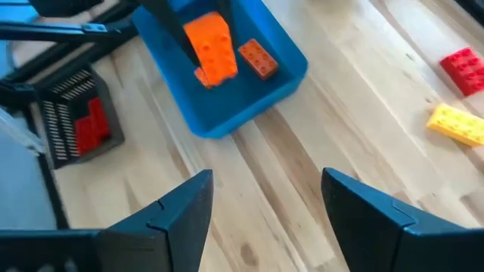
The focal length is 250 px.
Operator: Where should a robot be, right or left of the yellow brick at (x=452, y=122), to push it away from the side edge of the picture it's nearest?
(A) right
(B) left
Robot: (A) right
Operator: Which sideways direction, right or left, would bring the gripper nearer to the yellow brick at (x=452, y=122) as the camera sees it?
(A) right
(B) left
Robot: (A) right
Operator: Project the centers of the orange brick at (x=255, y=56) and the red block at (x=100, y=121) onto the image's horizontal axis. Which end of the resulting interval, right or left, comes from the orange brick at (x=255, y=56)?
(A) right
(B) left
Robot: (A) right
Operator: After a 180-degree roll of the camera about its lens axis, is the red block at (x=100, y=121) pictured to the left or right of the orange brick at (x=255, y=56)?
(A) right
(B) left
Robot: (A) right
